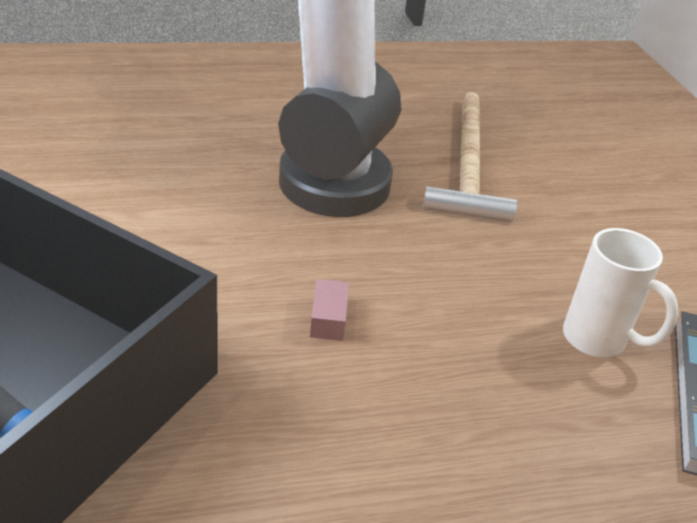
Input: Does the hammer at [470, 176] fall at a range of less than 60 centimetres from the camera? (Y/N)
Output: N
Input: Length of the straight line joining the spot at pixel [159, 247] and the mug at [617, 295]?
Output: 42.8 centimetres
Input: In this picture, how far from the camera is the block at [329, 309]?
Output: 81.5 centimetres
Input: How far off is the mug at [617, 295] from whoever took this picture?
Output: 78.8 centimetres
